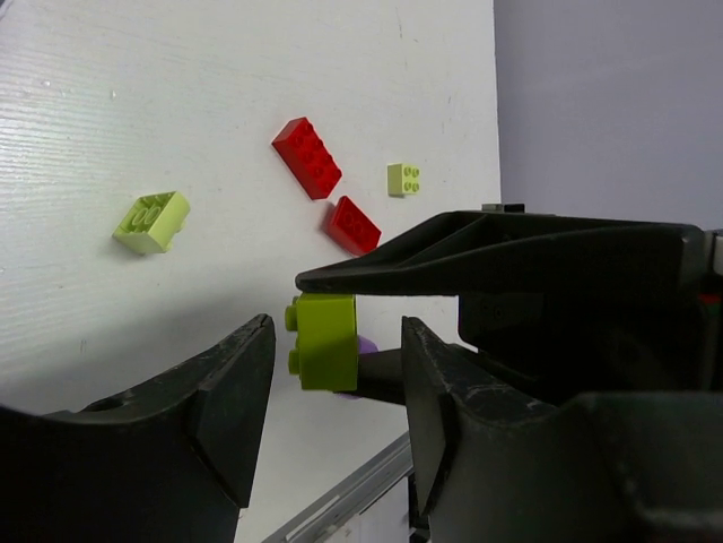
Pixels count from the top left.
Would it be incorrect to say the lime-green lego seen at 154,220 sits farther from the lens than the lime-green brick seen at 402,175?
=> yes
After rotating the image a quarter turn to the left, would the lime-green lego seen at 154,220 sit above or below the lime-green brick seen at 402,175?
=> below
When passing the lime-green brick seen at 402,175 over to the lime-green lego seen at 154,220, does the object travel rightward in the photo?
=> no
